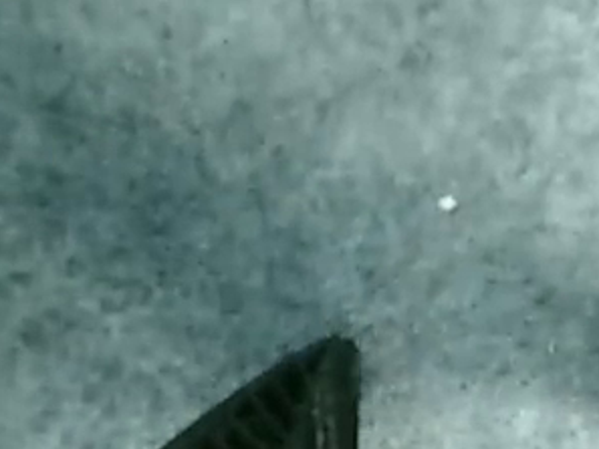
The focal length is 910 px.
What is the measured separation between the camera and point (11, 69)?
0.109m

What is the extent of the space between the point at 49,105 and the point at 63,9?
11mm

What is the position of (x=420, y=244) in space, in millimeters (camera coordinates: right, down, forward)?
(15, 3, 112)

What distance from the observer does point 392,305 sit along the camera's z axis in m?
0.115

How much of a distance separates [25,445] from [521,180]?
0.072 m

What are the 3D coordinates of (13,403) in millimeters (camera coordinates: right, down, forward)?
(-36, 23, 122)

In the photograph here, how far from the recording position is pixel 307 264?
114 millimetres

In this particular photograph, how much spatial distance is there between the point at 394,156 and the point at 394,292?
1.8 centimetres

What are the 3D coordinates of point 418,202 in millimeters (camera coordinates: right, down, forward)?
(14, -3, 111)

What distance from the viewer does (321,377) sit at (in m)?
0.106

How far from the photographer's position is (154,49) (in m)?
0.107

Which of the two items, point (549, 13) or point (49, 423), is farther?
point (49, 423)

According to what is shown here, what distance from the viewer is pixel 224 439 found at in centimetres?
10.1

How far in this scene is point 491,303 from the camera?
0.373 feet

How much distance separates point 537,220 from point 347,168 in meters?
0.024

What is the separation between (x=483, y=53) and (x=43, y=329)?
6.4 centimetres

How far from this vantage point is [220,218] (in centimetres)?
11.3

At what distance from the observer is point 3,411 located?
0.123 meters
